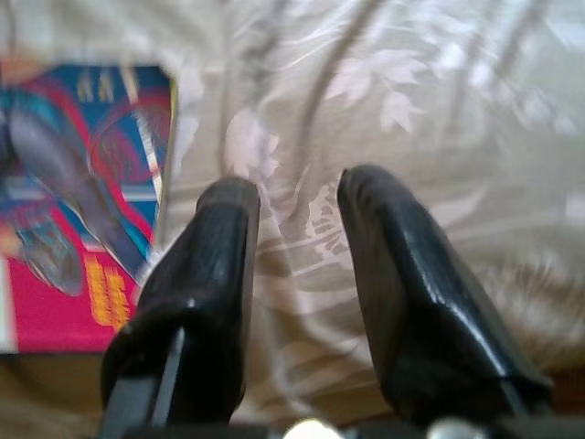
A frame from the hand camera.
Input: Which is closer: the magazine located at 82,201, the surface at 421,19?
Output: Going with the magazine located at 82,201.
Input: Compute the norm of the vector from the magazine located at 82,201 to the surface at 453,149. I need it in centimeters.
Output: Looks like 22.4 centimeters.
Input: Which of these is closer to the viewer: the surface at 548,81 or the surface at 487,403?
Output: The surface at 487,403.
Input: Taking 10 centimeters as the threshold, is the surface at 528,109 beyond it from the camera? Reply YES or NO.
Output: YES
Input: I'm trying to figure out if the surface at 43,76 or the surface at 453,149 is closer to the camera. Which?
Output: I'd say the surface at 43,76.
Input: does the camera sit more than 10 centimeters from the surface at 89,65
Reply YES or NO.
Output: YES
